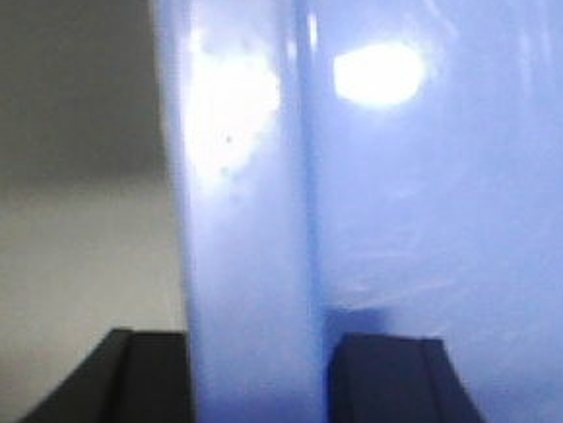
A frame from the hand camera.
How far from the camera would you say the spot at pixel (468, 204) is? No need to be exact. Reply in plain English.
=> In camera coordinates, the spot at pixel (468, 204) has a depth of 13 centimetres.
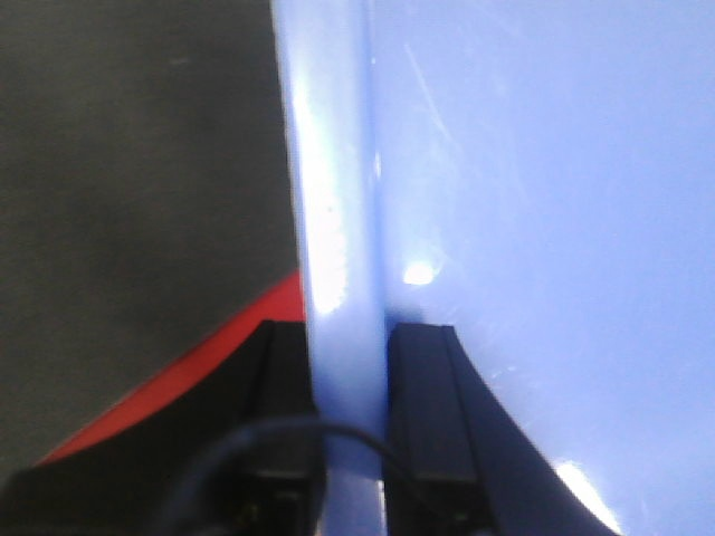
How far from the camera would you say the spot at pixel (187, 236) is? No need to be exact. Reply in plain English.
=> In camera coordinates, the spot at pixel (187, 236) has a depth of 35 centimetres.
